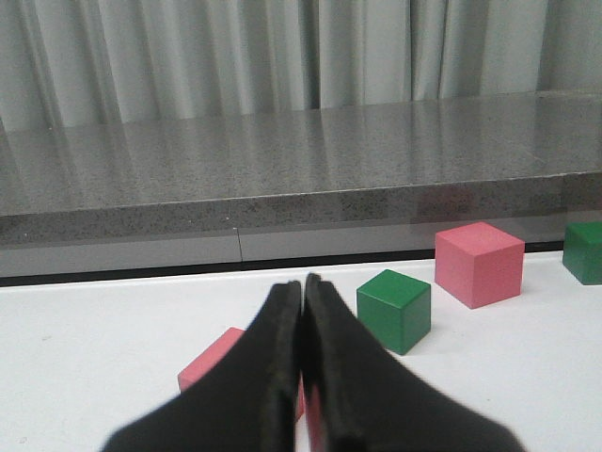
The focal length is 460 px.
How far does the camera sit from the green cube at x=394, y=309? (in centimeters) About 39.3 centimeters.
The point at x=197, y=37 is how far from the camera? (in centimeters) Around 110.4 centimeters.
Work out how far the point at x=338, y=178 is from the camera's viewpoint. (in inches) 22.7 inches from the camera.
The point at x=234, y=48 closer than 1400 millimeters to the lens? yep
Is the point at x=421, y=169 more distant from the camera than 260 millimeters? yep
